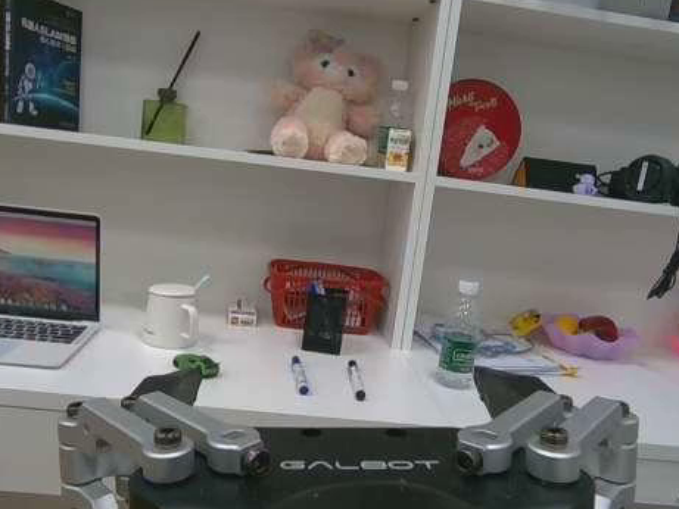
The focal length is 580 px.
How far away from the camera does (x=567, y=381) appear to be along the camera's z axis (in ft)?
3.52

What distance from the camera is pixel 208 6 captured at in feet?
3.96

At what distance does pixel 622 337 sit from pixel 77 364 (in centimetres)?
112.5

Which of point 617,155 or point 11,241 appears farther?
point 617,155

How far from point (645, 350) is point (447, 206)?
0.58 metres

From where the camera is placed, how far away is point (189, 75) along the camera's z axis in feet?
4.03

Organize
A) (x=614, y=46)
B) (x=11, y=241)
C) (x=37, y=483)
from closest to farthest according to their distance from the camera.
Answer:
(x=37, y=483) → (x=11, y=241) → (x=614, y=46)

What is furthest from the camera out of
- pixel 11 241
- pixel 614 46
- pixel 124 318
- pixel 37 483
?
pixel 614 46

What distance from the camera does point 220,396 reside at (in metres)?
0.81

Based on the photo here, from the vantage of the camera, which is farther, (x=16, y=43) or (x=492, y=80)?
(x=492, y=80)

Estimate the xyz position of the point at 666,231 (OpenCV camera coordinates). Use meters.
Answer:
(0.783, -0.056, 1.415)

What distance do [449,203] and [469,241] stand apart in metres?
0.10

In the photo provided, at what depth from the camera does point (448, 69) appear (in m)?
1.06

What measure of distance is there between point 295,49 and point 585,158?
0.71 meters

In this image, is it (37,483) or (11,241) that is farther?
(11,241)

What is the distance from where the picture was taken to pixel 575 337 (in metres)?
1.23

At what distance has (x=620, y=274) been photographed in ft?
4.66

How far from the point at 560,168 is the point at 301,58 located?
598mm

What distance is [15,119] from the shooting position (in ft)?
3.40

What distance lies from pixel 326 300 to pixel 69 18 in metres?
0.79

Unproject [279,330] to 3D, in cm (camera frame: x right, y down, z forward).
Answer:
(-12.2, 15.2, 115.7)

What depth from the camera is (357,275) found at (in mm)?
1323

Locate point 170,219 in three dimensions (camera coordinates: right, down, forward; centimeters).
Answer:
(-38.0, -7.8, 127.3)
